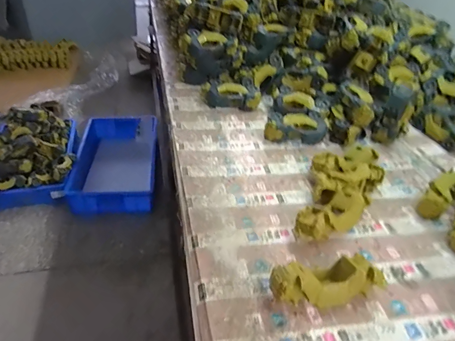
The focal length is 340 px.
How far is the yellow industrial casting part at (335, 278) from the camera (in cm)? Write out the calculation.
Edges: (270, 289), (384, 276)
Actual span ≈ 17.2 cm
Span in pixels = sqrt((384 - 270)^2 + (289 - 276)^2) = 115 px
Depth = focal length * actual span / span in pixels = 340 * 17.2 / 115 = 50.9 cm
